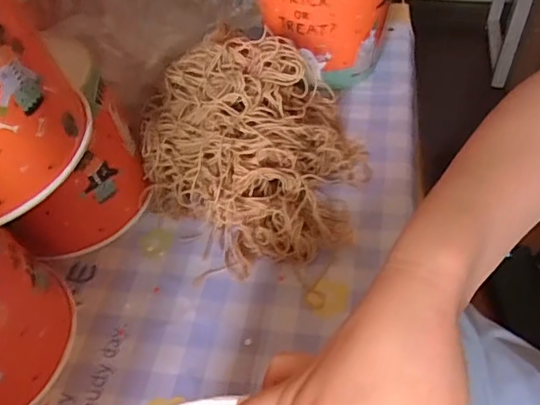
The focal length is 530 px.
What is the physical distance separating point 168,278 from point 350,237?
161 mm

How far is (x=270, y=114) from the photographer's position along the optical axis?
48.0 centimetres

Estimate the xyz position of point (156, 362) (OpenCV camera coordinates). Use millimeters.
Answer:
(-86, 121, 408)

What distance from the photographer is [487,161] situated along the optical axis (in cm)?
24.4

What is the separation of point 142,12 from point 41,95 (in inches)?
11.64

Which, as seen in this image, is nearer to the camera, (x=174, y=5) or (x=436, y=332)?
(x=436, y=332)

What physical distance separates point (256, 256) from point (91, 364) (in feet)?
0.504

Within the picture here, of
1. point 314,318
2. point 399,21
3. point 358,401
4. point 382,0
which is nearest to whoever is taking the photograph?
point 358,401

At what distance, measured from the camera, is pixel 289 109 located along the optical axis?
0.502 meters

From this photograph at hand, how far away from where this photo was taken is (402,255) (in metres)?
0.215

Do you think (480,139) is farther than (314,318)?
No

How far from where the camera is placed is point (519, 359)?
514 millimetres

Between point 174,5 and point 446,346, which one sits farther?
point 174,5

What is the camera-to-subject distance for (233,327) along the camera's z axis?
1.384 feet

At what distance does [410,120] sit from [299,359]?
38.0 centimetres

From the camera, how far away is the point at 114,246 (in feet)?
1.603

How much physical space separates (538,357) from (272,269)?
300mm

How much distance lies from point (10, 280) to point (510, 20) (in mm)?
2330

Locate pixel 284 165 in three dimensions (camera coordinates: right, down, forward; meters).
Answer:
(0.013, -0.033, 0.473)

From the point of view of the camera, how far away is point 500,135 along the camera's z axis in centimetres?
25.8

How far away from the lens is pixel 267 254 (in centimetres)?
45.3

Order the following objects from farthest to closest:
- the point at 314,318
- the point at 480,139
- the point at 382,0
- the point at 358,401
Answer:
the point at 382,0 → the point at 314,318 → the point at 480,139 → the point at 358,401

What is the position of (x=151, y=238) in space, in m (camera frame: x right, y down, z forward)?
(-0.108, 0.033, 0.489)
